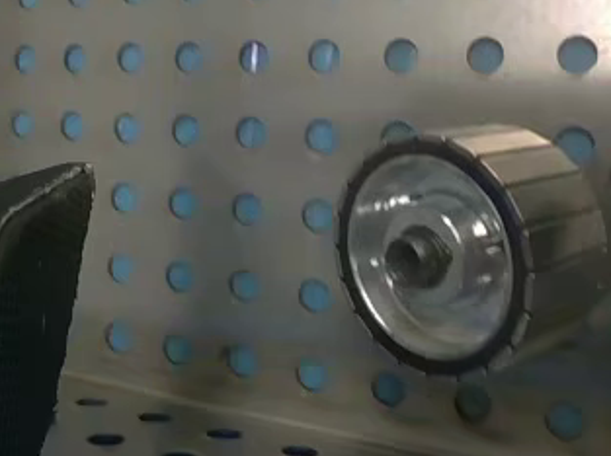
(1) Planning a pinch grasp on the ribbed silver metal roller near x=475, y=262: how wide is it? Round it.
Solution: The ribbed silver metal roller near x=475, y=262 is approximately 0.04 m in width.
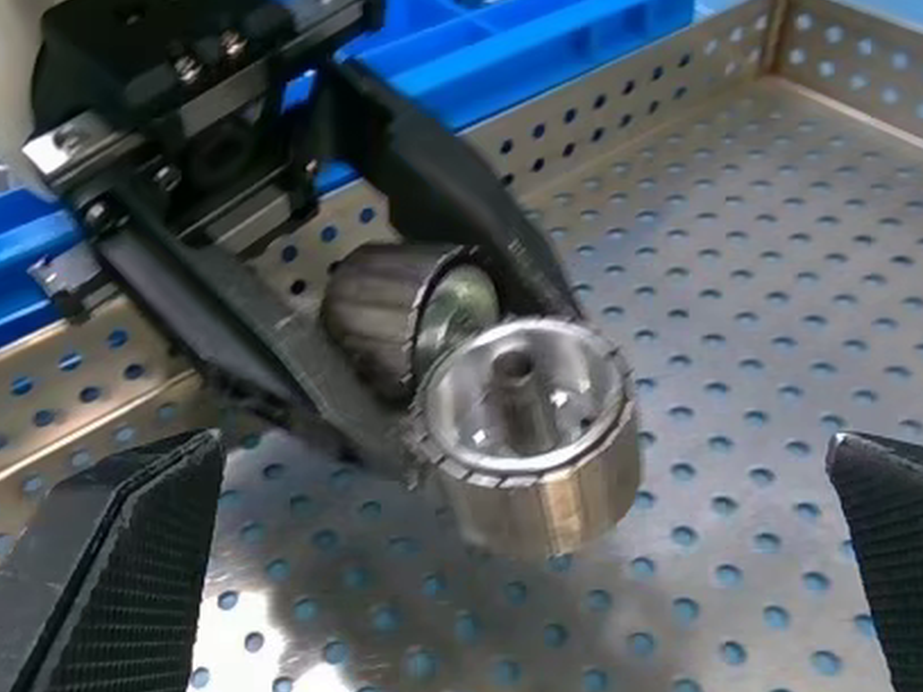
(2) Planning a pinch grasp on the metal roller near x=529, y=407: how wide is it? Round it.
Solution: The metal roller near x=529, y=407 is approximately 0.04 m in width.
